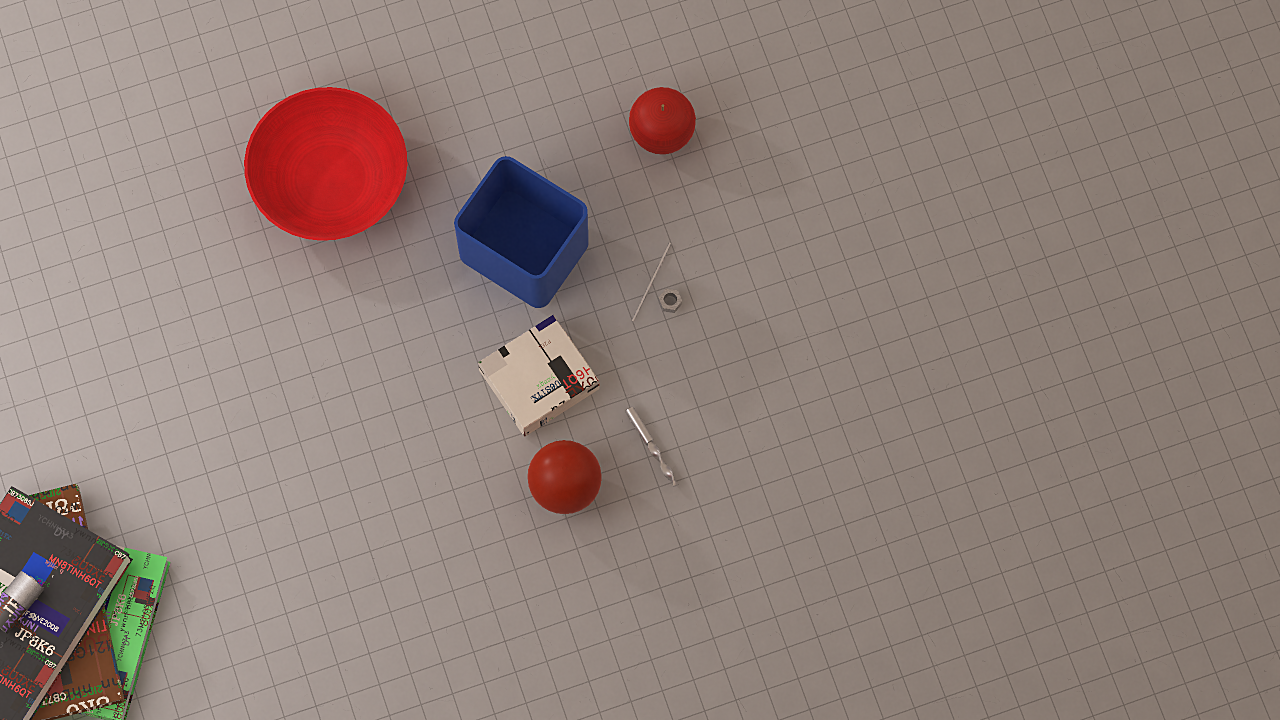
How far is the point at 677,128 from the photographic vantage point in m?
2.674

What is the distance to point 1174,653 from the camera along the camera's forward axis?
8.499ft

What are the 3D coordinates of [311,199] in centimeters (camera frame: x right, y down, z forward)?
(-30.7, -15.0, 270.2)

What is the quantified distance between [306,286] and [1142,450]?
0.785 m

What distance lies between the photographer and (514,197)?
270.5 cm

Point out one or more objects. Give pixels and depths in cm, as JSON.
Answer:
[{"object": "ball", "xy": [564, 477], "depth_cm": 256.5}, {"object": "battery", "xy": [17, 600], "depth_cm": 251.0}]

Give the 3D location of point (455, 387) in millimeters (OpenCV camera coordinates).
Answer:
(-170, 25, 2656)

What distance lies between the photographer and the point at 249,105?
2.732m

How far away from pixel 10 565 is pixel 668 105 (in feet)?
2.383

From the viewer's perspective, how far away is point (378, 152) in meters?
2.706

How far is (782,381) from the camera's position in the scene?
8.725ft

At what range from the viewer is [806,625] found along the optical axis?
2596 millimetres

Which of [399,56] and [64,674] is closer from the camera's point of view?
[64,674]

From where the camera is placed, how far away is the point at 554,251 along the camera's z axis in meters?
2.690

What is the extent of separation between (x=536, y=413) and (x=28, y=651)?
1.625ft

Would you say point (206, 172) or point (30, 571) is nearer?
point (30, 571)

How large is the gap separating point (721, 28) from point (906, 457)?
0.453 metres

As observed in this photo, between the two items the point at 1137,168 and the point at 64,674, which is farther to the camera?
the point at 1137,168
